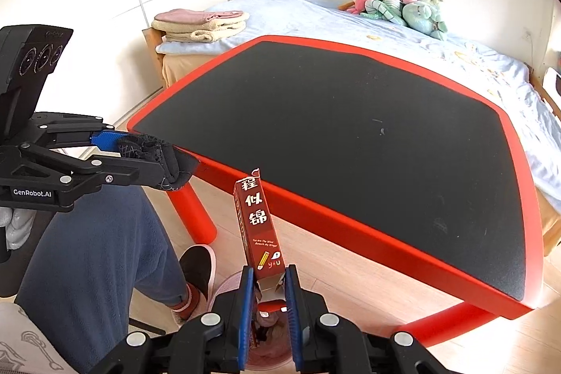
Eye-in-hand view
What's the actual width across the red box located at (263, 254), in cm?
I'd put it at 1.9 cm.
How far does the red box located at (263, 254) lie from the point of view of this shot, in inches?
4.9 in.
